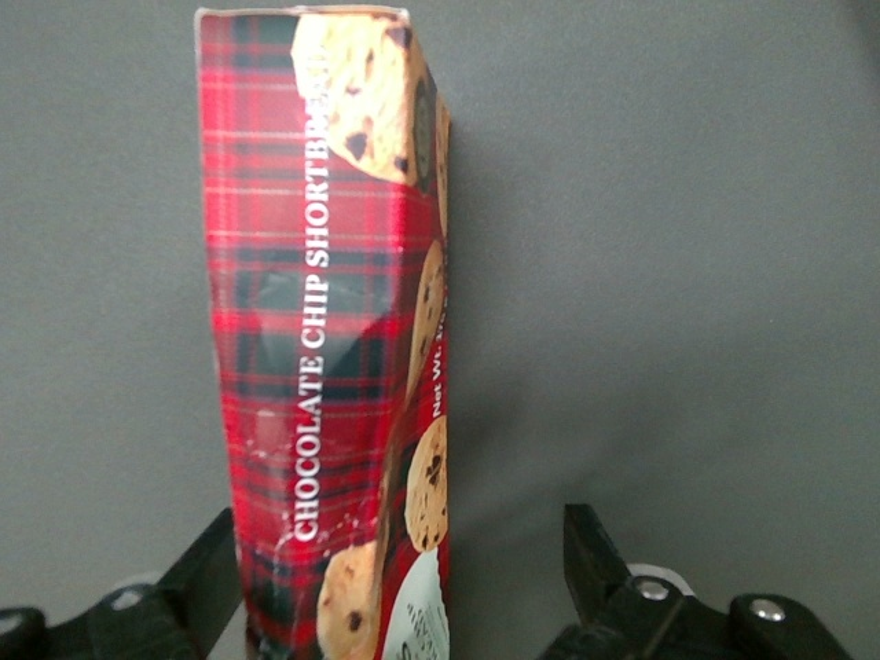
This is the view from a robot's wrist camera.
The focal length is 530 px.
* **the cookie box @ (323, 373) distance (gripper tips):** 82 mm
